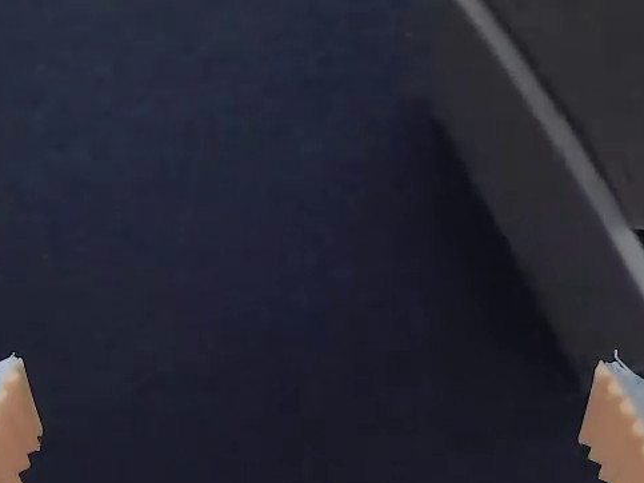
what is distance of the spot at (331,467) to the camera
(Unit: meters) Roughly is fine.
Roughly 0.24 meters from the viewpoint.
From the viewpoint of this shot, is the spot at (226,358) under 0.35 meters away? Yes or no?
yes
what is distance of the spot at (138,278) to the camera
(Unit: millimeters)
Roughly 263 millimeters.
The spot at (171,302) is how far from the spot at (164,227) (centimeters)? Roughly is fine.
Around 3 centimeters, point to point.
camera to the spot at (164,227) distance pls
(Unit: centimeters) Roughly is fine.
Somewhere near 27 centimeters.
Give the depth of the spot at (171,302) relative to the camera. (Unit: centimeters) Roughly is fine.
26 centimeters or so.
